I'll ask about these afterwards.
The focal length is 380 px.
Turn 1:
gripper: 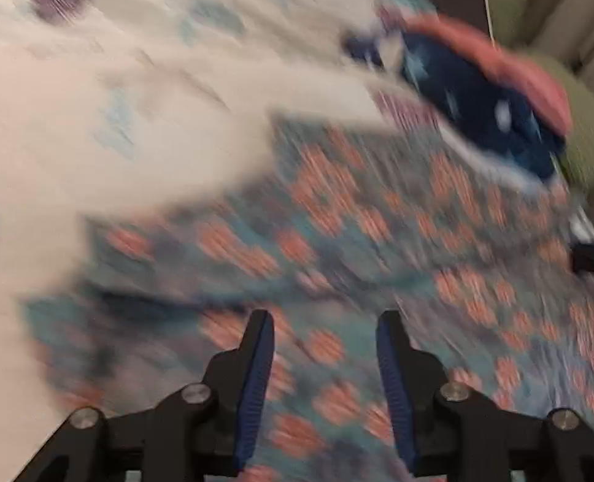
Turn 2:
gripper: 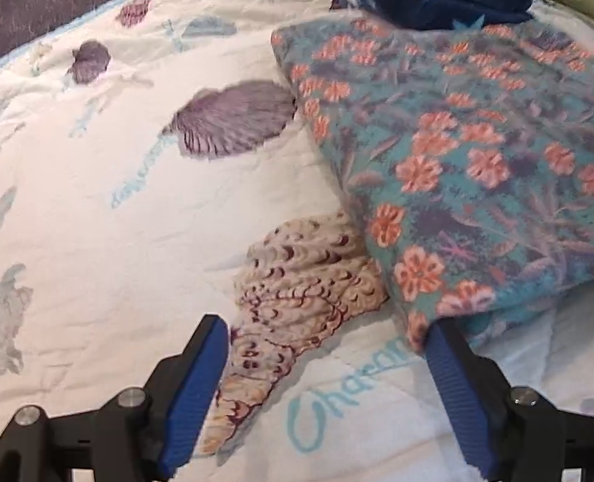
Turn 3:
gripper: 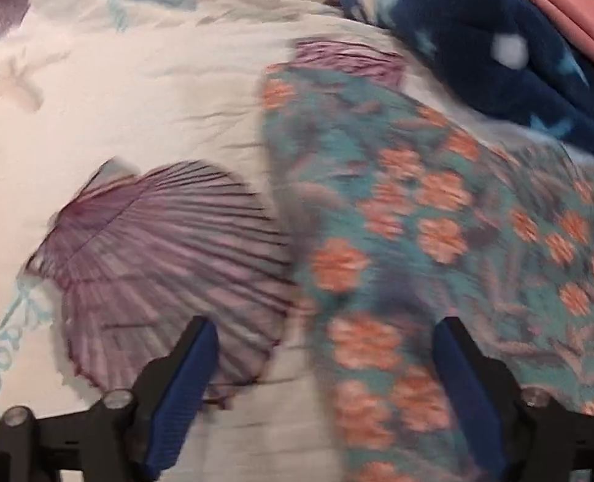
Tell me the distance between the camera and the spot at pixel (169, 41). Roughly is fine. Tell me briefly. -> Depth: 24 centimetres.
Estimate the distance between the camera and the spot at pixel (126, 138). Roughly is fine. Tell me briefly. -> Maybe 17 centimetres.
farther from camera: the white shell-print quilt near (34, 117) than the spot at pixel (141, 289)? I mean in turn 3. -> yep
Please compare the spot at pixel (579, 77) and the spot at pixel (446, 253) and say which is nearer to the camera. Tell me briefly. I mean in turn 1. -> Pretty sure it's the spot at pixel (446, 253).
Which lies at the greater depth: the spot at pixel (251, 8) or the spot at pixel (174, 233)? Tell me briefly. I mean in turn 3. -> Probably the spot at pixel (251, 8).
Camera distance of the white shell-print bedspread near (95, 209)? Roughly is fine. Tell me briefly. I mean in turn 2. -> 24 centimetres from the camera.
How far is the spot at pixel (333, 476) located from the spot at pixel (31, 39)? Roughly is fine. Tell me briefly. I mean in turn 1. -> About 56 centimetres apart.
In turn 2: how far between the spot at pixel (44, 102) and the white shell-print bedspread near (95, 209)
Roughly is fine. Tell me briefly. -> 57 centimetres
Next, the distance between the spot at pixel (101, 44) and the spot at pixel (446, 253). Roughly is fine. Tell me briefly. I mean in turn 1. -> They're about 47 centimetres apart.
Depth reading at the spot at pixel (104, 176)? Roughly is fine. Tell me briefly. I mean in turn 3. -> Somewhere near 16 centimetres.
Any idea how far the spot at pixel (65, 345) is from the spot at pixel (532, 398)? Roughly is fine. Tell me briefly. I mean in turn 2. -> About 21 centimetres.
